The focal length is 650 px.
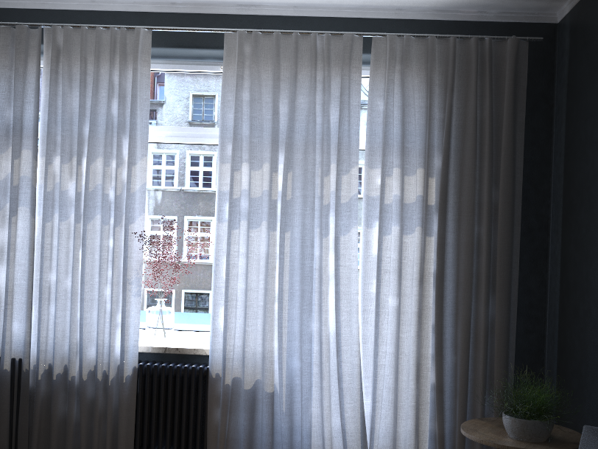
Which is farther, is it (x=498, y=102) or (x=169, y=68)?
(x=169, y=68)

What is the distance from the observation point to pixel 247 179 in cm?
396

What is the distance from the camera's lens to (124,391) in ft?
12.8

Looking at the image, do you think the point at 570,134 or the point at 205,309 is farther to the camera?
the point at 205,309

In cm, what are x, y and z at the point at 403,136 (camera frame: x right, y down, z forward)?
(62, -52, 390)

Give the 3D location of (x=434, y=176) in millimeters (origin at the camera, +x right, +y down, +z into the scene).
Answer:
(805, -283, 3864)

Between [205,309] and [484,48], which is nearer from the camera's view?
[484,48]

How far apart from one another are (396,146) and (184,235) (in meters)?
1.51

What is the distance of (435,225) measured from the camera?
12.8 feet

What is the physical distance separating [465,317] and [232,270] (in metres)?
1.41

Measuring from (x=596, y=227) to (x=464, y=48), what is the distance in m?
1.35

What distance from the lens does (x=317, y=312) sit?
3.87 meters

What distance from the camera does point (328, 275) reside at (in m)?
3.85

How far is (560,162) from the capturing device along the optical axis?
12.9ft

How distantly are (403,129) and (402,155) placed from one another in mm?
157

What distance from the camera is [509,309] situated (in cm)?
382

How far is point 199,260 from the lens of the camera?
171 inches

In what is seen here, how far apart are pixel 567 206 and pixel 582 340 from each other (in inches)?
31.3

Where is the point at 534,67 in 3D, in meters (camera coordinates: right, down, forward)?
(1.47, -0.98, 4.08)

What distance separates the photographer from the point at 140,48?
13.1 feet

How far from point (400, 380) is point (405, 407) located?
0.16m
